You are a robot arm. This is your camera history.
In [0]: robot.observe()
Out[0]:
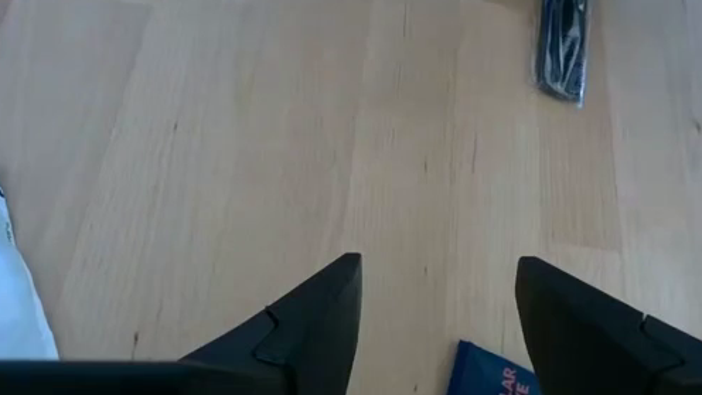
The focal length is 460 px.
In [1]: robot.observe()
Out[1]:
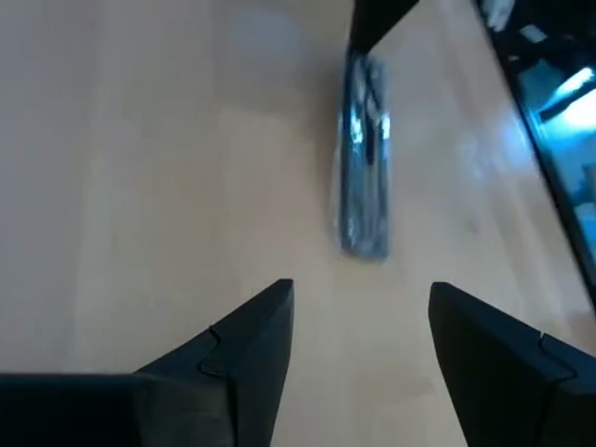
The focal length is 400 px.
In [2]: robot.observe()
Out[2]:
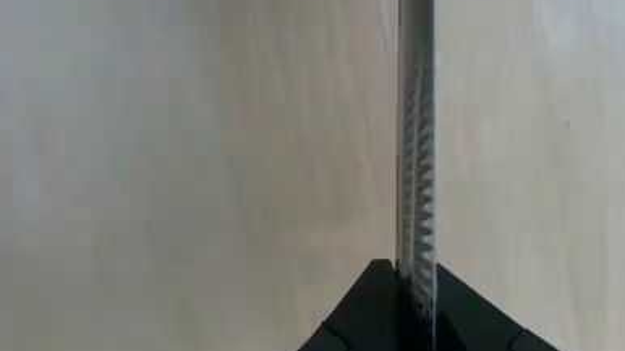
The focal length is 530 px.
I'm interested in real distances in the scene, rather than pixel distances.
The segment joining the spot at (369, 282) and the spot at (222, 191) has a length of five centimetres.
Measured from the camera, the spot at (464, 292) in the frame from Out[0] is nineteen centimetres away.
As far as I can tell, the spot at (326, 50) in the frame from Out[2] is thirteen centimetres from the camera.
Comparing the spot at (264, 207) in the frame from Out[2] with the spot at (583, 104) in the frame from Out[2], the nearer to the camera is the spot at (264, 207) in the frame from Out[2].
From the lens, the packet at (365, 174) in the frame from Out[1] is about twenty centimetres away.
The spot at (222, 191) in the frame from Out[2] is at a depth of twelve centimetres.
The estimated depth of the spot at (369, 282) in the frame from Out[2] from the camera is nine centimetres.
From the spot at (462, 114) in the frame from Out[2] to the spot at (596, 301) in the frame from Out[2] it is eight centimetres.
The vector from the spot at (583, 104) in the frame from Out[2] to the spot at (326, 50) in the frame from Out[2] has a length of eight centimetres.
